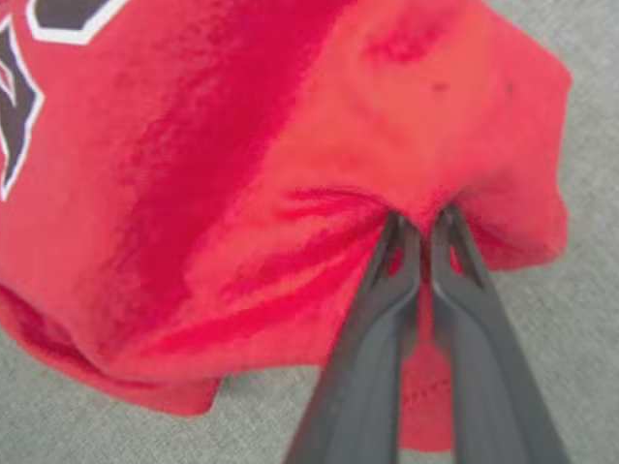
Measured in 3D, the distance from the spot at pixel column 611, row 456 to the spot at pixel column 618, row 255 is 3.0 in.
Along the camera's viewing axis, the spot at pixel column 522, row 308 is 6.7 in out.
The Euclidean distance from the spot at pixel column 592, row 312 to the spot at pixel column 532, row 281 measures 1.0 in.
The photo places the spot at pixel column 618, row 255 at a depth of 6.5 in.
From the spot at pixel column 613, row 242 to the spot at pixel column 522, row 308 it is 1.8 in.
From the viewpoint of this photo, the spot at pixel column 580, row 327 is 6.5 in away.
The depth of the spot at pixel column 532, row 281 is 6.7 in.
